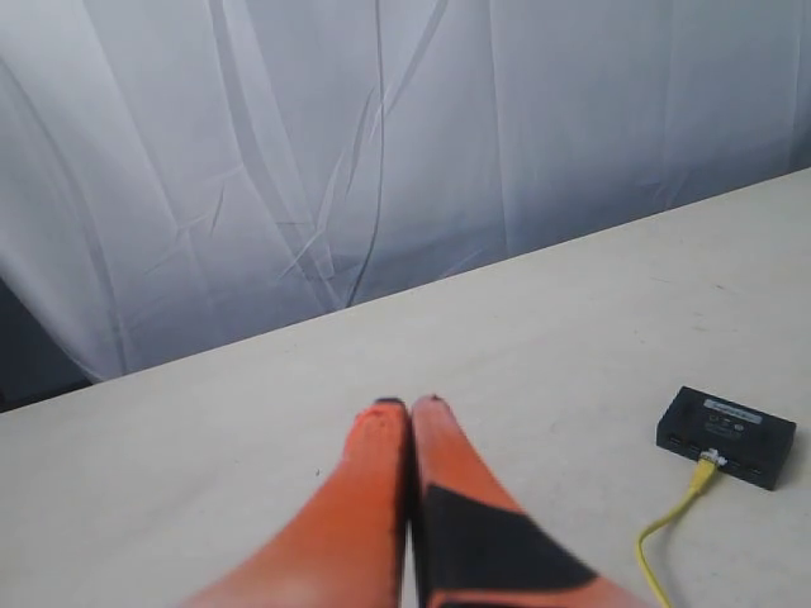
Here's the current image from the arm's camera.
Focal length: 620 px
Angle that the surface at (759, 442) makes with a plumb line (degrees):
82
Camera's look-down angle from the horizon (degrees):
32
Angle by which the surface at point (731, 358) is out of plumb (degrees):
90
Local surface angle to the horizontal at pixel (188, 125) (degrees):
86
